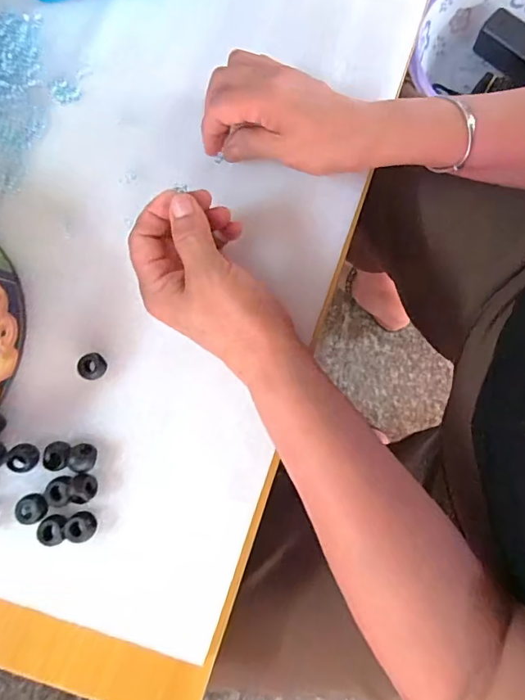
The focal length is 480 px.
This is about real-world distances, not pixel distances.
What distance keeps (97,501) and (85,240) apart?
0.18 m

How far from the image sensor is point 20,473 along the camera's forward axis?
35.1 centimetres

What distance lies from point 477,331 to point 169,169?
282 millimetres

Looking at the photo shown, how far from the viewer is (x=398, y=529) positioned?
28.4 cm

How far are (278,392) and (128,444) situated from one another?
12.3 cm

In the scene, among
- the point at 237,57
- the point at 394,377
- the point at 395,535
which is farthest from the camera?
the point at 394,377

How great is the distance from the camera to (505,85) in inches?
24.25

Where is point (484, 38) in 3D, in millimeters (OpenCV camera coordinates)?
(324, -456, 600)

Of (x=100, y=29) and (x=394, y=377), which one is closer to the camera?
(x=100, y=29)

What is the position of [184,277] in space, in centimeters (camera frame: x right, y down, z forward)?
(-4.2, -4.5, 28.8)

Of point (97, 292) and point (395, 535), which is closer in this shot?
point (395, 535)

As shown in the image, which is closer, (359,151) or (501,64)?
(359,151)

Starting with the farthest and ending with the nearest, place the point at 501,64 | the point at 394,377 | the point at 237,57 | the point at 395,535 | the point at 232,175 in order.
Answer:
the point at 394,377 → the point at 501,64 → the point at 232,175 → the point at 237,57 → the point at 395,535

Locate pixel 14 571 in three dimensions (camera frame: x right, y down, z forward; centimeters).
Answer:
(-14.5, 13.0, 34.8)

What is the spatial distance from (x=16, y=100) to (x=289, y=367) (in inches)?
11.85

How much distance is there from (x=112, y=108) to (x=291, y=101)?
0.16m

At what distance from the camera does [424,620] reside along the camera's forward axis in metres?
0.27

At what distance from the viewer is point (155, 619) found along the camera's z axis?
0.34 meters

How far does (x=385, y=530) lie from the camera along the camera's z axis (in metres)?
0.28

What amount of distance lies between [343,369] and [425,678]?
602mm

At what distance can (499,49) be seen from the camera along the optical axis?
1.980 ft

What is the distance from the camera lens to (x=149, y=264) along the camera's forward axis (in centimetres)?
30.3

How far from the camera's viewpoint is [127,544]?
1.122 feet
